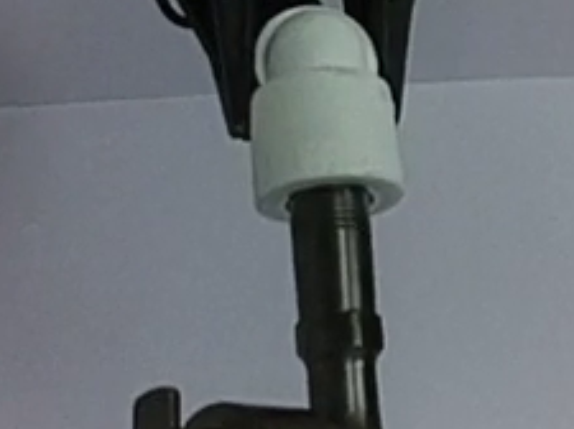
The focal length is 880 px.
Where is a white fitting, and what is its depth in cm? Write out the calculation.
Position in the image: (320, 108)
Opposite edges: (254, 116), (393, 105)
Apparent size = √((393 - 254)² + (116 - 105)²) = 139 px
True size ≈ 3.5 cm
Distance = focal length × true size / apparent size = 880 × 3.5 / 139 = 22.2 cm
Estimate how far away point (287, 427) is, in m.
0.161
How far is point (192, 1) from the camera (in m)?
0.255
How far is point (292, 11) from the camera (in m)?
0.231
